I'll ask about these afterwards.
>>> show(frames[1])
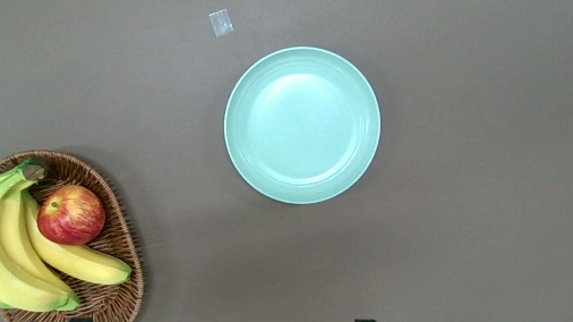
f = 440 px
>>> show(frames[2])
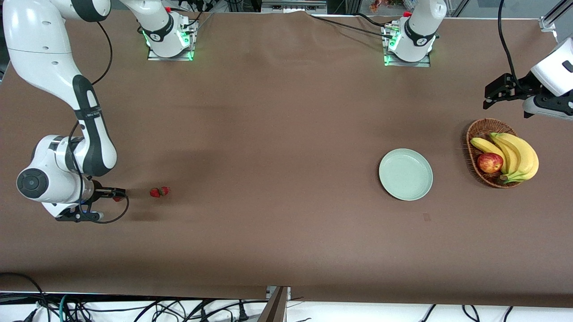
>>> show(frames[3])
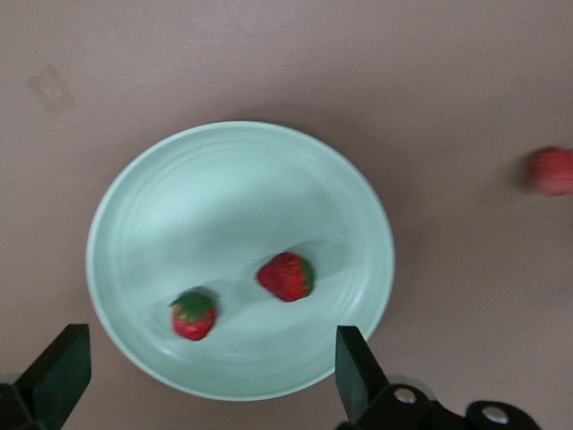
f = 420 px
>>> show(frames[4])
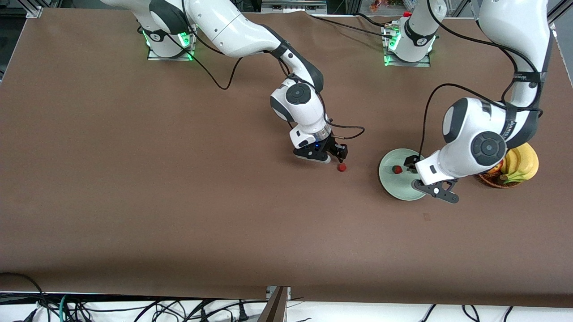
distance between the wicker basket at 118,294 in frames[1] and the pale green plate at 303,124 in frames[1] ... 337 mm
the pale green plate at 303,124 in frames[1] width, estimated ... 198 mm
